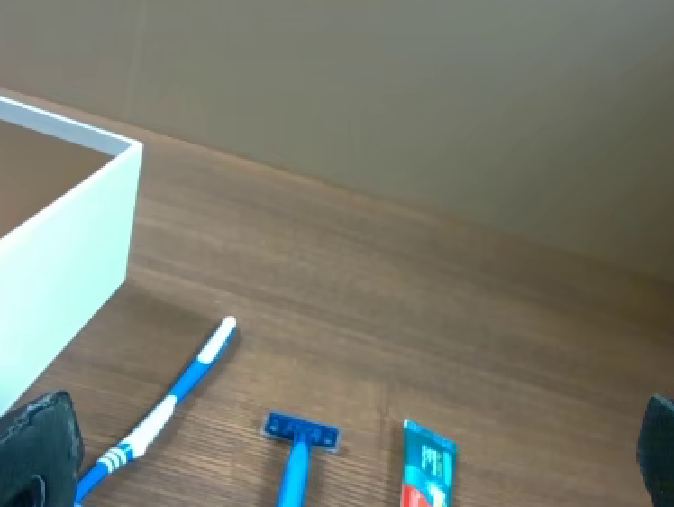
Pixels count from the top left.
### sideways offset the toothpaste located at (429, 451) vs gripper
3.0 cm right

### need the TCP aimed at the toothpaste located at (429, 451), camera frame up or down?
down

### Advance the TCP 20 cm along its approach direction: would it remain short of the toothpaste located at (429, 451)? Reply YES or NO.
NO

